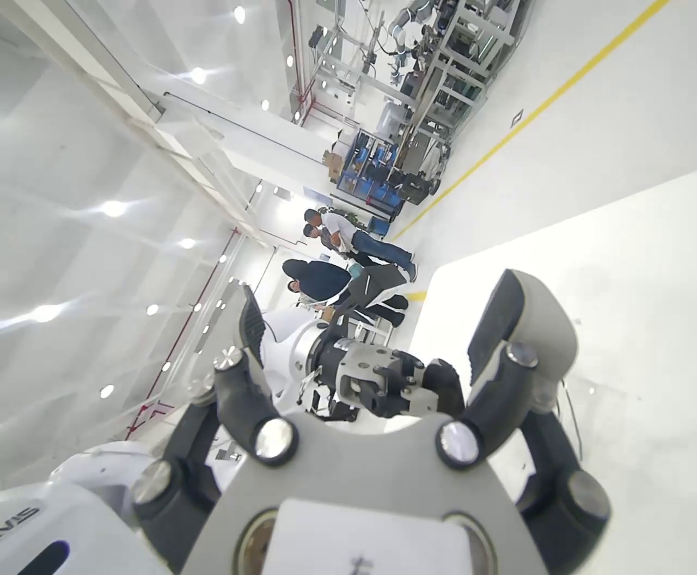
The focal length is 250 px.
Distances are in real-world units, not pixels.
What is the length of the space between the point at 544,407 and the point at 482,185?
2.52m

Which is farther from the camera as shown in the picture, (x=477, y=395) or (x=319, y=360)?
(x=319, y=360)

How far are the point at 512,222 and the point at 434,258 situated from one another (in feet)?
3.66

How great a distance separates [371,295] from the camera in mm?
239

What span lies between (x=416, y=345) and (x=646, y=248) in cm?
56.1

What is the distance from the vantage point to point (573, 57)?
5.487ft

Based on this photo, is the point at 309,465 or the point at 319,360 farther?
the point at 319,360

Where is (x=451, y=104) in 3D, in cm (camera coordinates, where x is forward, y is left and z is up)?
(366.3, -123.7, 249.8)

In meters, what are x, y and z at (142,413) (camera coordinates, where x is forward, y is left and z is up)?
(5.204, 4.855, -3.080)

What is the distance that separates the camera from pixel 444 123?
3.78m

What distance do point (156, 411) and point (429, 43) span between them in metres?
8.41

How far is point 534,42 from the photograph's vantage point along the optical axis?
2357 millimetres

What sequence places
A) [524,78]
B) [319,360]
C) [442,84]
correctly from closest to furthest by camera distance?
1. [319,360]
2. [524,78]
3. [442,84]

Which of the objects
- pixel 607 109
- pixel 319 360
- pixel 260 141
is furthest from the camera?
pixel 260 141

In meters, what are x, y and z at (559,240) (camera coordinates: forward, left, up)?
(0.416, -0.326, 0.050)

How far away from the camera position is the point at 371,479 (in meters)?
0.05

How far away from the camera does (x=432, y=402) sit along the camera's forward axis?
21.8 cm

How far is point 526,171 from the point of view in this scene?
1.70 m

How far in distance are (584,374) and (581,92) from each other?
197.9cm

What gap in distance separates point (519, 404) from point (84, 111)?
4405 millimetres

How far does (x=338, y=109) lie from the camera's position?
17.020ft

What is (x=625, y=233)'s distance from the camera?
0.32 meters
